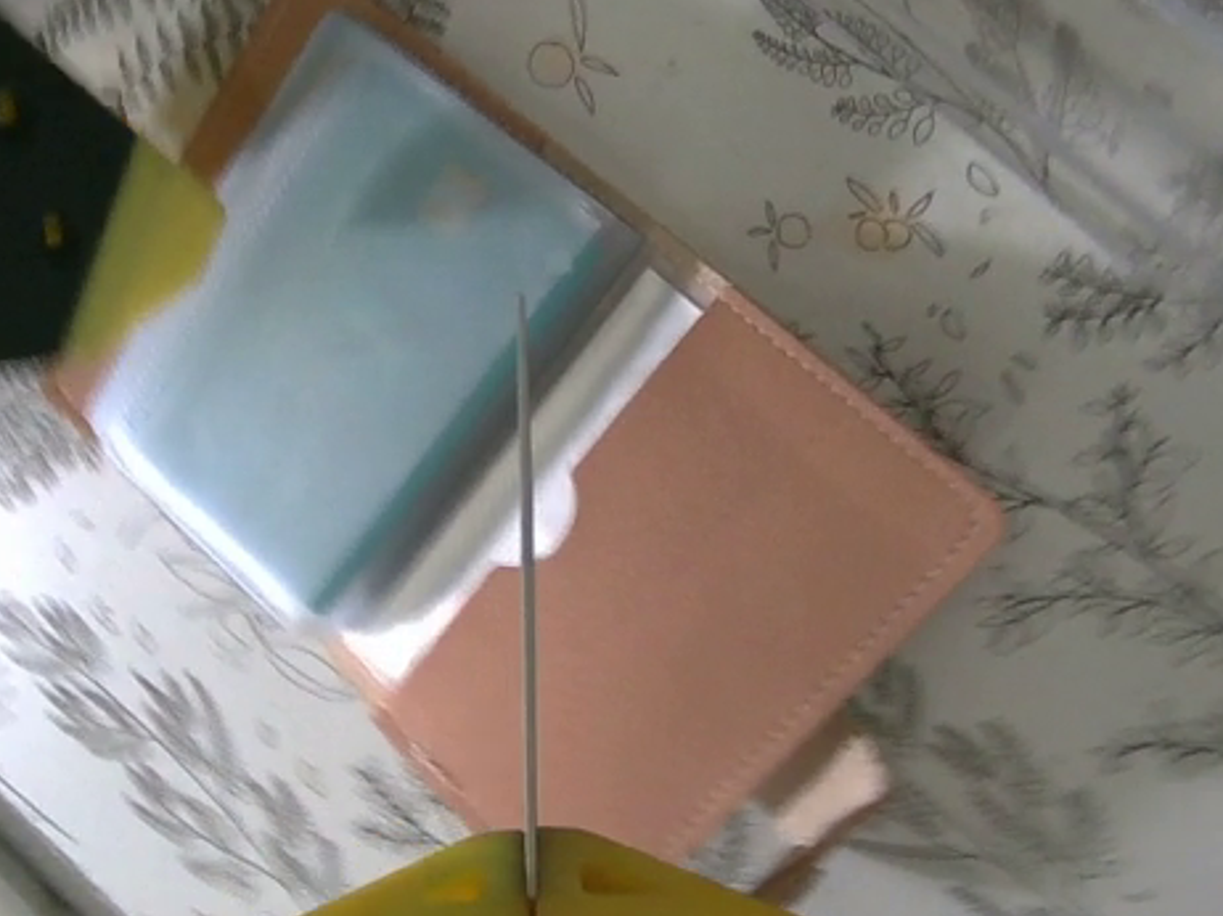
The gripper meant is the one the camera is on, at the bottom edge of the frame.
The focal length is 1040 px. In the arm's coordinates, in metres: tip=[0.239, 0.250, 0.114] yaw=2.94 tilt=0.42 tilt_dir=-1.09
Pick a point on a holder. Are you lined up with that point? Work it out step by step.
Holder: pixel (721, 567)
Where the gripper would land: (659, 643)
Error right in the picture ≈ 0.011 m
Error up in the picture ≈ 0.013 m
Picture right, in the arm's axes = (cos(yaw), sin(yaw)) = (cos(2.94), sin(2.94)) = (-0.980, 0.200)
Picture up, in the arm's axes = (-sin(yaw), cos(yaw)) = (-0.200, -0.980)
Move = error right × picture right + error up × picture up = 0.011 × (-0.980, 0.200) + 0.013 × (-0.200, -0.980) = (-0.013, -0.011) m
New position = tip + move = (0.239, 0.250) + (-0.013, -0.011) = (0.226, 0.239) m
Length of the move = √((-0.013)² + (-0.011)²) = 0.017 m
Lined up (within 0.02 m)? 0.017 < 0.02, so yes
